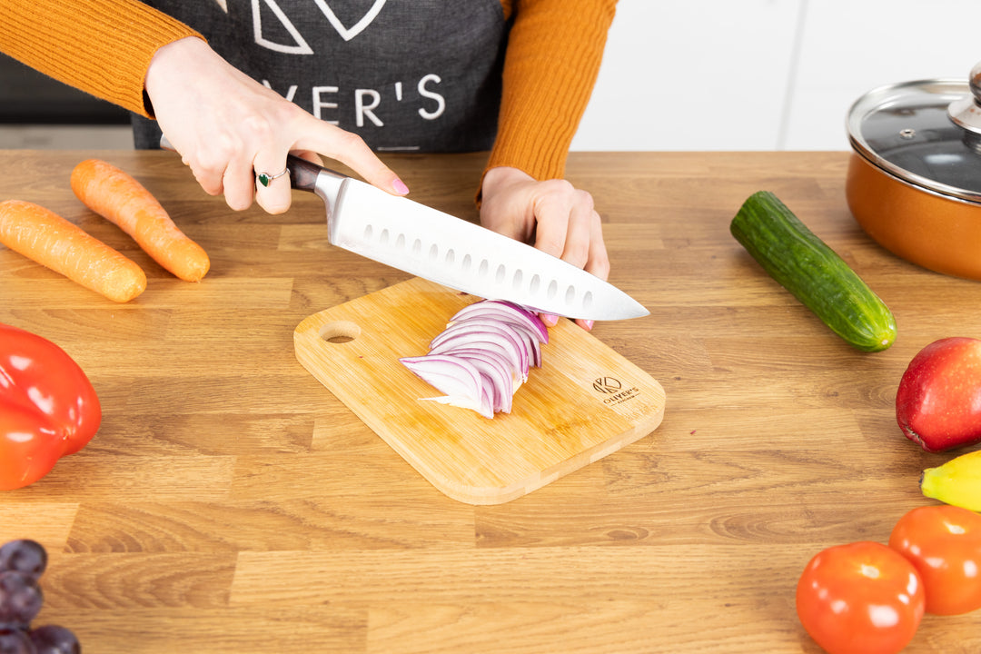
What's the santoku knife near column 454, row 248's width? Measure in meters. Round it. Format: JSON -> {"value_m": 0.04}
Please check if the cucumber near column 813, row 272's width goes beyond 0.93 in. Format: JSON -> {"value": true}
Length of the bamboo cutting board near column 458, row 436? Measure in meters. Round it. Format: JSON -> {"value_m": 0.22}
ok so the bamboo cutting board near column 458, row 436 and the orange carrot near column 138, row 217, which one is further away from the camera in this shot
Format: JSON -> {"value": "orange carrot"}
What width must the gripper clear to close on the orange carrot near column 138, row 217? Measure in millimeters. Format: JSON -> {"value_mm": 31}
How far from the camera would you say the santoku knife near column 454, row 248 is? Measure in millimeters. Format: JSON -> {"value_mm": 846}
